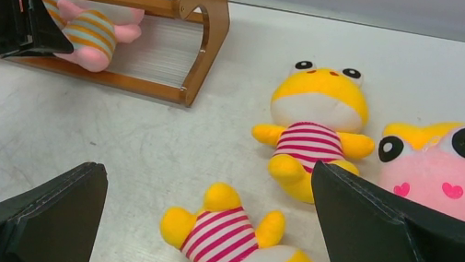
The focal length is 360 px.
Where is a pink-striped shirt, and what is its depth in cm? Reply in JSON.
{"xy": [222, 240], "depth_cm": 37.1}
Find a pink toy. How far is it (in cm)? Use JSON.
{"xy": [438, 172], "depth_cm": 31.1}
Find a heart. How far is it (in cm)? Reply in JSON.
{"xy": [451, 190], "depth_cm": 30.2}
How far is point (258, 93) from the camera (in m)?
0.554
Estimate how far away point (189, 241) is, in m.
0.382
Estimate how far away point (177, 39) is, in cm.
63.9
